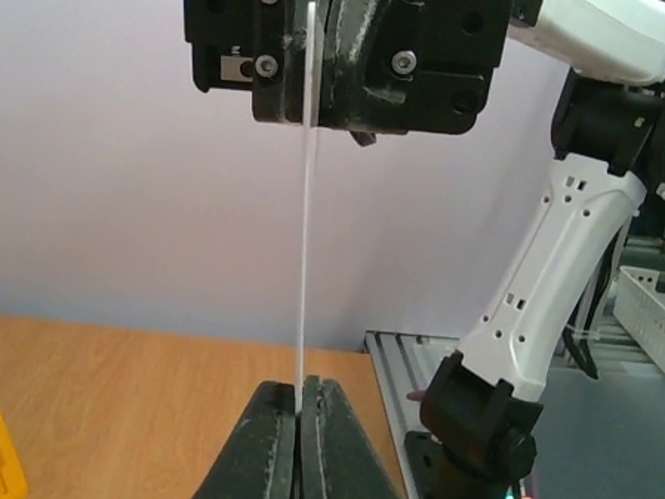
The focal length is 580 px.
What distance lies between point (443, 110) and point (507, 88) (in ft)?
1.89

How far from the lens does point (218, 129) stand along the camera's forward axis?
0.69m

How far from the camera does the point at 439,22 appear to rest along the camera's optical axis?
0.17 meters

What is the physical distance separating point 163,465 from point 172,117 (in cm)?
38.6

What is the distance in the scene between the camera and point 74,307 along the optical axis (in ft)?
2.47

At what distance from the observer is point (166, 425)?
23.15 inches

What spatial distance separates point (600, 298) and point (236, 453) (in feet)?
2.70

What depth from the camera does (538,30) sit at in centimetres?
32.3

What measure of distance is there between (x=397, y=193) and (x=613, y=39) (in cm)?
39.3

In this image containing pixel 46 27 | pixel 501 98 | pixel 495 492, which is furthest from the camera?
pixel 501 98

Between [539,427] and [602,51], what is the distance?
454mm

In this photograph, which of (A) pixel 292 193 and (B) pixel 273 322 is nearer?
(A) pixel 292 193

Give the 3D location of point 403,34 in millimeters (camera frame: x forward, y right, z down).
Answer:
(156, 19, -59)

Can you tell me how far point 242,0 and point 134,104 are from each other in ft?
1.82

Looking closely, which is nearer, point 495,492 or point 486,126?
point 495,492

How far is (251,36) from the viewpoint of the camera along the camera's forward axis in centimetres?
17.1

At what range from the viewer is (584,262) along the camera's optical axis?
17.97 inches

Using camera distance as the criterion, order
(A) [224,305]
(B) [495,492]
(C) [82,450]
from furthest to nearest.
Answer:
(A) [224,305] → (C) [82,450] → (B) [495,492]

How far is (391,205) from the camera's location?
749 mm

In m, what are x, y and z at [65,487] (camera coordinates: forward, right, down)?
(0.496, -0.229, 0.205)

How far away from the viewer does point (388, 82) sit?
0.16 m

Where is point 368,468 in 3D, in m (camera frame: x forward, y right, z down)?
(0.068, 0.004, 0.025)

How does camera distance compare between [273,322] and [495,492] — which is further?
[273,322]
